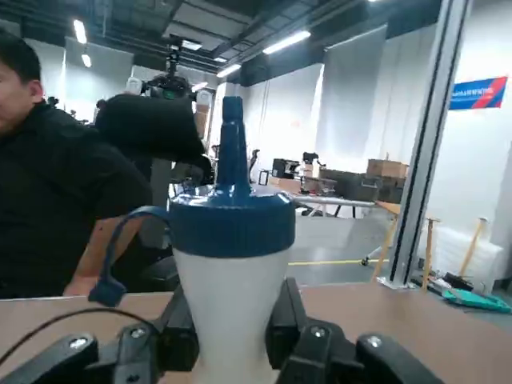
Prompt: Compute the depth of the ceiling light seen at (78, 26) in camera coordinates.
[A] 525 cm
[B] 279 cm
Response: A

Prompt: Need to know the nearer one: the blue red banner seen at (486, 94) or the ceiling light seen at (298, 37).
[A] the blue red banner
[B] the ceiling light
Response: A

